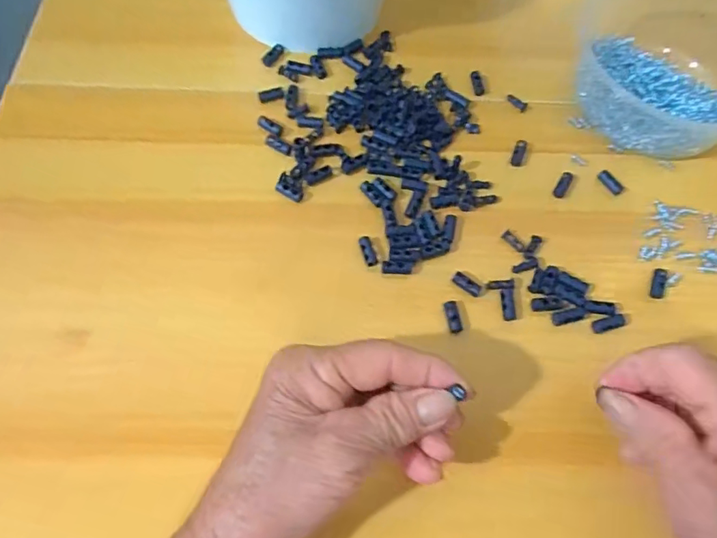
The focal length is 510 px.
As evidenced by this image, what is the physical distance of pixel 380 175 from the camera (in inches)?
13.23

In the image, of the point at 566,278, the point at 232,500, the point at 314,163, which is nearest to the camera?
the point at 232,500

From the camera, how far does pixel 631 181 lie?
0.34m

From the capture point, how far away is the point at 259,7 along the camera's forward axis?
0.36 metres

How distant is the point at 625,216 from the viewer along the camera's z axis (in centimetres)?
33.0

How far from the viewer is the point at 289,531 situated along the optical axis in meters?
0.20

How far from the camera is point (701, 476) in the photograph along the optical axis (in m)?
0.20

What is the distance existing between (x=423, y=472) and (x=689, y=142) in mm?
273

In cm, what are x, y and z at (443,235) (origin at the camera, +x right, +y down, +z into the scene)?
(5.3, -2.1, 31.8)

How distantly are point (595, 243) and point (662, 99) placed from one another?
0.12 m

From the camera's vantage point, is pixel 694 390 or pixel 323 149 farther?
pixel 323 149

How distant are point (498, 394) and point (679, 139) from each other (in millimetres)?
205

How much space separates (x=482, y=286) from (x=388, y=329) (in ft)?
0.21

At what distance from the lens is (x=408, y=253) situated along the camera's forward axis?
0.31 m

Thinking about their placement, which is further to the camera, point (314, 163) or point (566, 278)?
point (314, 163)

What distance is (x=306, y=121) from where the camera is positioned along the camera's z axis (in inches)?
13.99

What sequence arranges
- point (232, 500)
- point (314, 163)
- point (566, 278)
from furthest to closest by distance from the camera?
1. point (314, 163)
2. point (566, 278)
3. point (232, 500)

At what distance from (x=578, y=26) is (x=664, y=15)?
0.07 meters

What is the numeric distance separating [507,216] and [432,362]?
0.14 m

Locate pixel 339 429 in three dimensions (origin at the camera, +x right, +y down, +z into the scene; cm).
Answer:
(-0.8, 6.6, 21.0)

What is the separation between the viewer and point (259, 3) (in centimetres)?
36.1

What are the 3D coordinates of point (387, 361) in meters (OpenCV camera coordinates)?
(0.013, 0.041, 0.225)
